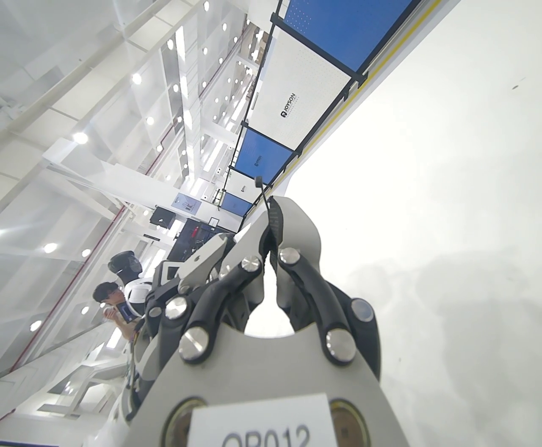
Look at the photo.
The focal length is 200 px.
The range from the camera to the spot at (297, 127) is 279 cm.
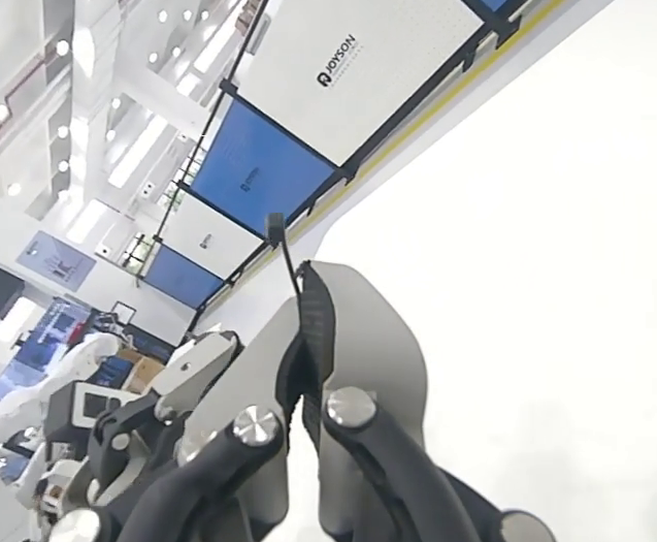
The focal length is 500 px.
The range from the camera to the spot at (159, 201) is 613 cm.
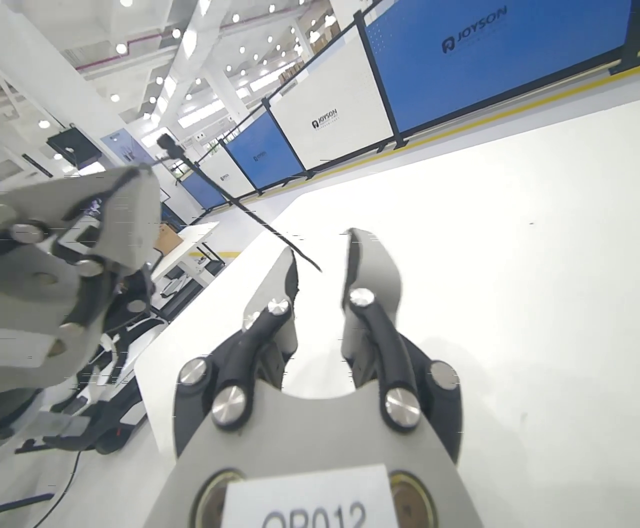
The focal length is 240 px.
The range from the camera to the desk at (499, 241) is 23 cm.
